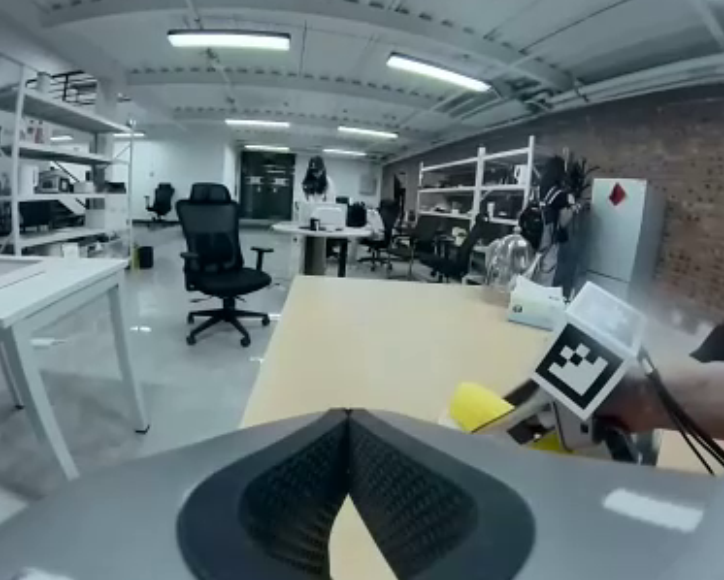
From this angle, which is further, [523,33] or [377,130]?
[377,130]

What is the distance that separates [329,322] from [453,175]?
16.264 ft

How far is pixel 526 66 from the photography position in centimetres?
242.7

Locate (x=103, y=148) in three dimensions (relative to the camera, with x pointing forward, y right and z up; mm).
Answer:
(2727, -3335, 1796)

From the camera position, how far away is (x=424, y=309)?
0.772 m

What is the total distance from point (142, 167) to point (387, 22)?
536.6 centimetres

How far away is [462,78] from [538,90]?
3.878 ft

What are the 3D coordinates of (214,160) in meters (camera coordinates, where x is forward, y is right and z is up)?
(4.933, -2.849, 2.507)

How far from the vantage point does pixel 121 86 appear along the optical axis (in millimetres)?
2798

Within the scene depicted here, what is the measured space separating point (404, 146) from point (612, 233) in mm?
4091

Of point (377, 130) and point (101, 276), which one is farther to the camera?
point (377, 130)

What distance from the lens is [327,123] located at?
4.779m

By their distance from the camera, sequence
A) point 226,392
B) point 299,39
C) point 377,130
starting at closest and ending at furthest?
point 226,392, point 299,39, point 377,130

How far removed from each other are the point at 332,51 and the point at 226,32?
140.0 centimetres

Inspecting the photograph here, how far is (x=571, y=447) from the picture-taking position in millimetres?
206

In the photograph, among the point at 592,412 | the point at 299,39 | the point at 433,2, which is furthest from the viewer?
the point at 299,39

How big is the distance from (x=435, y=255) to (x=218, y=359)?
2.935 m

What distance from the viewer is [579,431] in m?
0.200

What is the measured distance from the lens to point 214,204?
81.21 inches

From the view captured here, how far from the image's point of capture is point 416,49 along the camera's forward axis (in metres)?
2.654

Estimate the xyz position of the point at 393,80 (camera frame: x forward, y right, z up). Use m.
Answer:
(3.571, 0.479, 2.967)

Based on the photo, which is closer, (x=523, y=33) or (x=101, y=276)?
(x=101, y=276)

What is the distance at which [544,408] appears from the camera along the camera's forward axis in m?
0.232
